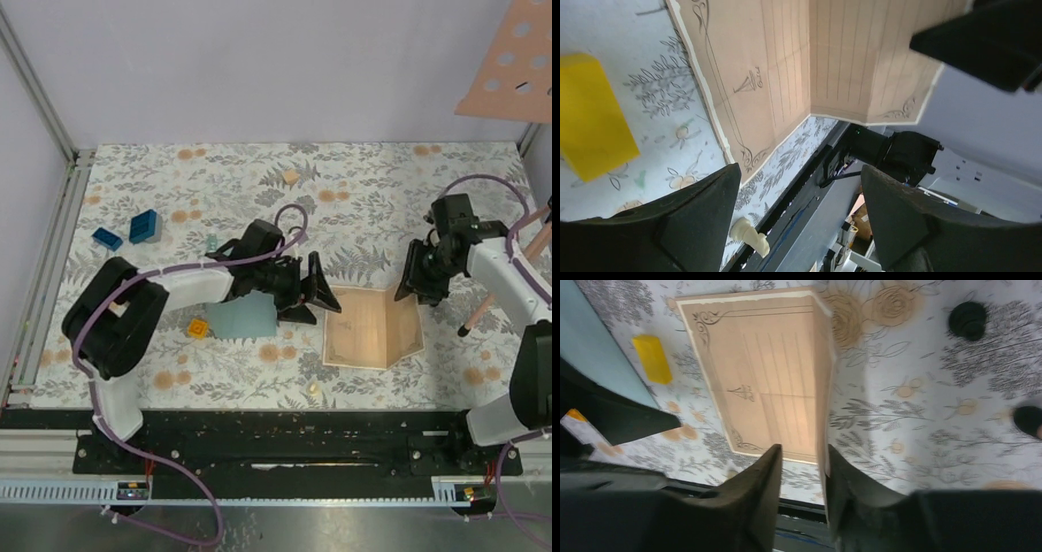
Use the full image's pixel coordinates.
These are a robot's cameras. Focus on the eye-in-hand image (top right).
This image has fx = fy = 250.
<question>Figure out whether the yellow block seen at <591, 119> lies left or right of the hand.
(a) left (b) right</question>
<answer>(a) left</answer>
